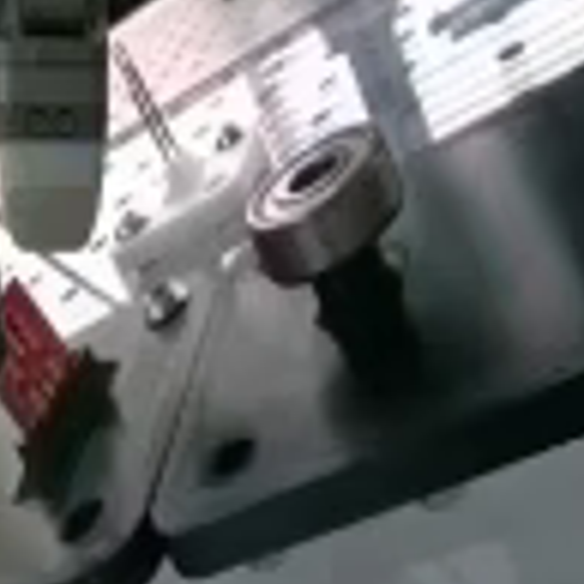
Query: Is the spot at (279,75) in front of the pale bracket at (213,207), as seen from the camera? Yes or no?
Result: no
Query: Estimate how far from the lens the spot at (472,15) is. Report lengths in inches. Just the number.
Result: 9.1
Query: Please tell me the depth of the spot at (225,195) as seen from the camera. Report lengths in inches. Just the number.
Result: 8.3
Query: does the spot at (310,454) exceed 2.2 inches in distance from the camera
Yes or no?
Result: yes
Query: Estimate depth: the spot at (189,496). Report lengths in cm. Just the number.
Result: 11.7
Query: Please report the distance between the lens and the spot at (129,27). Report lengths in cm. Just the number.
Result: 71.0
